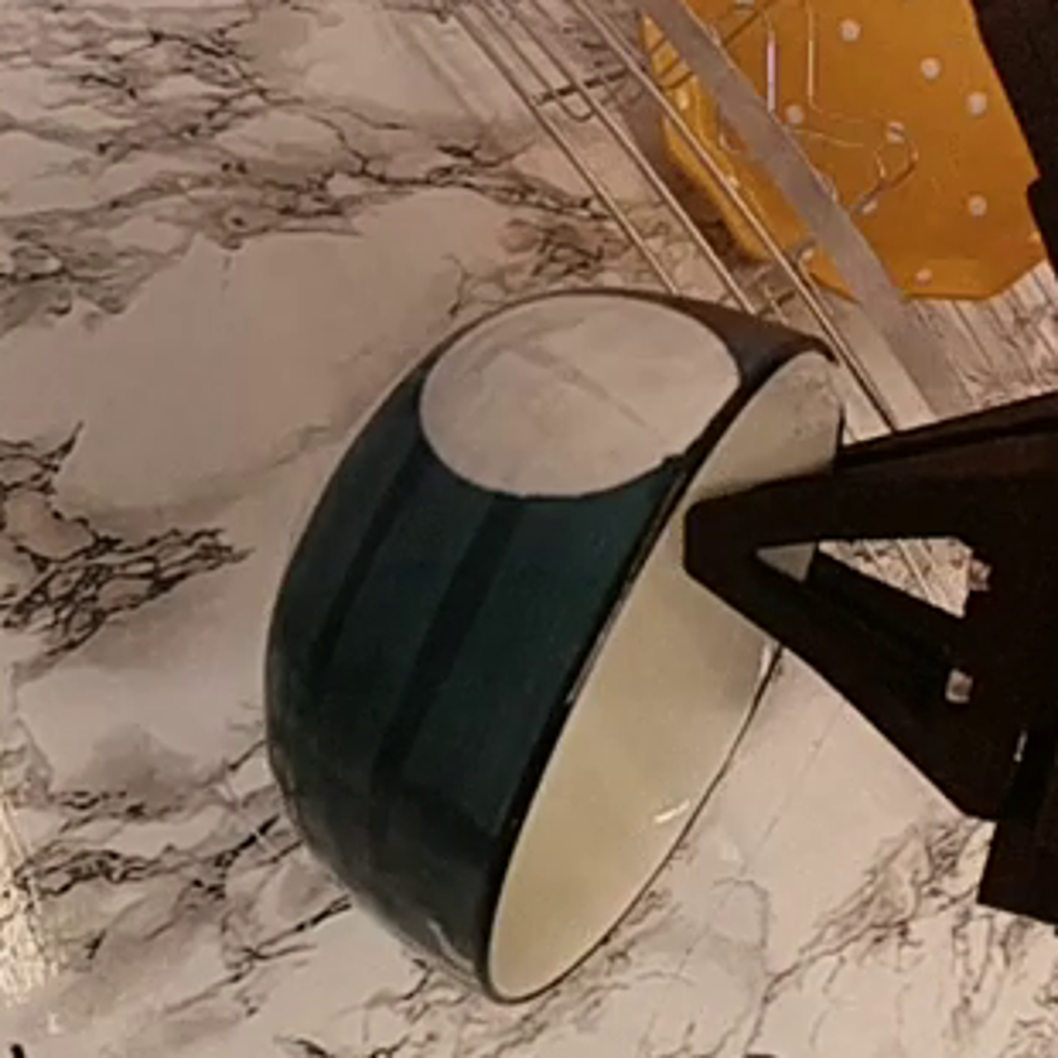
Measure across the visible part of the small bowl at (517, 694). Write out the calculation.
True size ~ 9.6 cm
Edge pixels: (380, 915), (687, 302)
Size in pixels = sqrt((687 - 380)**2 + (915 - 302)**2) = 686 px
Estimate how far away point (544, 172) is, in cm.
41.5
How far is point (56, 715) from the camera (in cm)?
28.3
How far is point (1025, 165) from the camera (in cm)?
35.3
